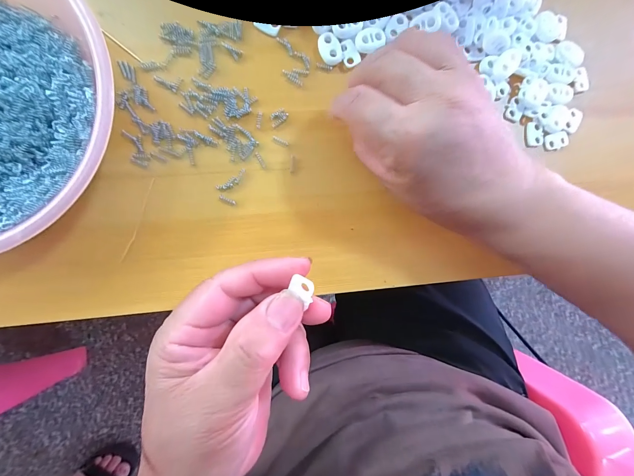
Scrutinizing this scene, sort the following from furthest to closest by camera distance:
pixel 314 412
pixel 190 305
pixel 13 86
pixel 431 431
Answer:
1. pixel 314 412
2. pixel 431 431
3. pixel 13 86
4. pixel 190 305

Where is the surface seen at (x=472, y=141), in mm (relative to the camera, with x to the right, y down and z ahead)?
(74, -46, 136)

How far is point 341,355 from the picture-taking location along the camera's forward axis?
283mm

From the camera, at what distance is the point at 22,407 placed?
2.229 feet

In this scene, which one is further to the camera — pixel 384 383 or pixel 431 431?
pixel 384 383

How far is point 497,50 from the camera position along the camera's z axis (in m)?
0.212

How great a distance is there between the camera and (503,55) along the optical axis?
20.8 cm

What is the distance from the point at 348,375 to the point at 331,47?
26.5cm

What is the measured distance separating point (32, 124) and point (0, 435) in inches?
37.34

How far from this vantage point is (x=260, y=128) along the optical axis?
201 mm

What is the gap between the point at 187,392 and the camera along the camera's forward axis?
0.121m

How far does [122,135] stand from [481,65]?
10.40 inches

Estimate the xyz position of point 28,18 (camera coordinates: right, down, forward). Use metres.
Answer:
(-0.179, -0.136, 0.177)

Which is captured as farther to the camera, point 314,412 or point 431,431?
point 314,412

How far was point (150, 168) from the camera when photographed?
0.643 feet

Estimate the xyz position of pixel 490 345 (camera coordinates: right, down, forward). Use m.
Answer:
(0.177, 0.110, 0.292)

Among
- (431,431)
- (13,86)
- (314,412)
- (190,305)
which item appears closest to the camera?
(190,305)

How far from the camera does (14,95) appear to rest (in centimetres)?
16.7

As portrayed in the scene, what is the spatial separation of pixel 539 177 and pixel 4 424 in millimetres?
1122

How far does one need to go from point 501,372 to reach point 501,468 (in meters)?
0.116

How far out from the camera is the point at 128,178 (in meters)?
0.192

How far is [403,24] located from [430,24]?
0.018 m

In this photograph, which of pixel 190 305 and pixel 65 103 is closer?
pixel 190 305
